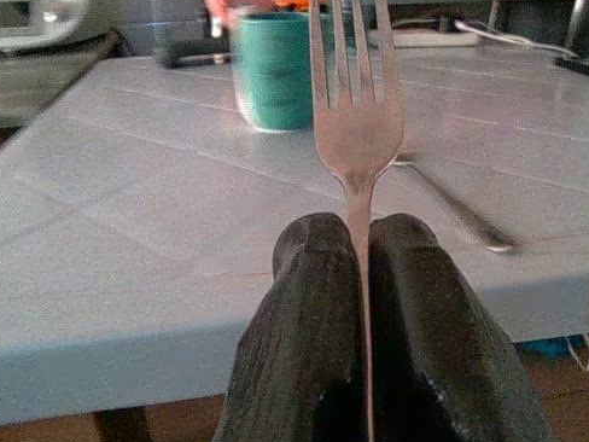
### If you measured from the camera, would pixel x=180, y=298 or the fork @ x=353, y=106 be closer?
The fork @ x=353, y=106 is nearer.

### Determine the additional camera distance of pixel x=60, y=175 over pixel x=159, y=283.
Pixel x=60, y=175 is 0.127 m farther back.

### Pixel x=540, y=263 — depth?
0.242 m from the camera.

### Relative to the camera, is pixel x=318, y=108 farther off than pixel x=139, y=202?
nope

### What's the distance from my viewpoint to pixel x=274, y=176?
About 0.345 m.

